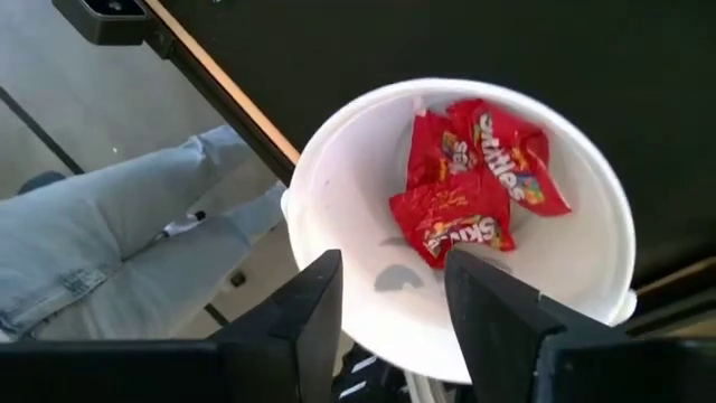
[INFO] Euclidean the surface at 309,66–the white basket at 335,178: 11.6 centimeters
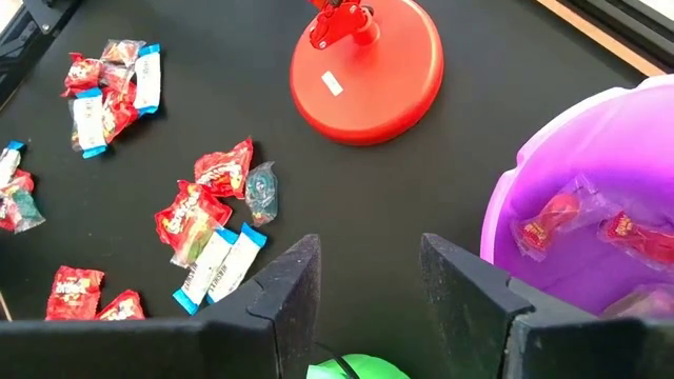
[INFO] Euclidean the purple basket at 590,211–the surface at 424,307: 15.0 centimeters
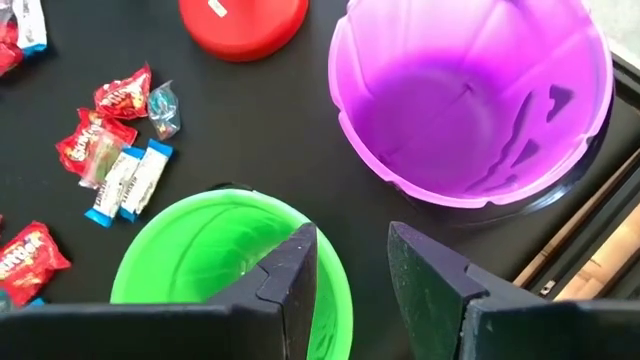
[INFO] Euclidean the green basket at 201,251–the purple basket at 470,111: 29.5 centimeters
